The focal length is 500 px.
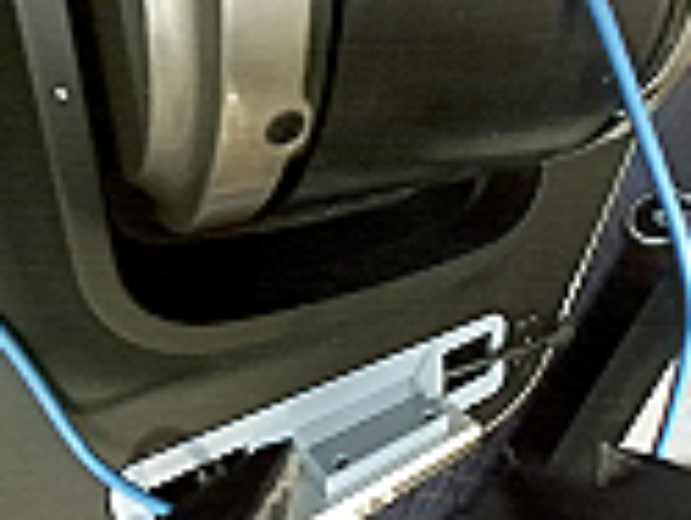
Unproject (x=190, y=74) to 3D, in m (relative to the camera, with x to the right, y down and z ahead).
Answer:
(-0.027, -0.032, 0.086)

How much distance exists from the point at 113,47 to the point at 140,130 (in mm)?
21

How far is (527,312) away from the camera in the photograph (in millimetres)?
300

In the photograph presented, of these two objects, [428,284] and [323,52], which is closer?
[323,52]

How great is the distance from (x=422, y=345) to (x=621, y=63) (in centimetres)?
16.0

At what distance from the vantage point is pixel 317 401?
21.8 cm

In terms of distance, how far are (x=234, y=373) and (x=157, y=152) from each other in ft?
0.36

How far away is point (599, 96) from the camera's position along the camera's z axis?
0.482ft

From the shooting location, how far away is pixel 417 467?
0.22 metres

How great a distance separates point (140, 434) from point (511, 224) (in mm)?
181

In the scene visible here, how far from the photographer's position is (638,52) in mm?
144

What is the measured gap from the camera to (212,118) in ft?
0.29

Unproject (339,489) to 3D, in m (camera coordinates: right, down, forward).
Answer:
(-0.002, 0.095, 0.202)

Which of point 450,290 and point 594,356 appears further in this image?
point 594,356

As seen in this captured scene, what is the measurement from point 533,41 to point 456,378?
0.20 metres

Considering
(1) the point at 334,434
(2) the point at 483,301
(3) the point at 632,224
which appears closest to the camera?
(1) the point at 334,434

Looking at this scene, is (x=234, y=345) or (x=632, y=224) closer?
(x=234, y=345)

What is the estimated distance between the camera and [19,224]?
0.442 ft

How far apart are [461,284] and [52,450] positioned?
0.19 m

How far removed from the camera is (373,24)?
0.09 metres

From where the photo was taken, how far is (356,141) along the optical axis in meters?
0.11

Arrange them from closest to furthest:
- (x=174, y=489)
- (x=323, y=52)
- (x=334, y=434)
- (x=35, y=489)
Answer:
(x=323, y=52), (x=35, y=489), (x=174, y=489), (x=334, y=434)

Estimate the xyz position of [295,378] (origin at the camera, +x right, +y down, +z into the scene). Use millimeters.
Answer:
(-21, 50, 208)
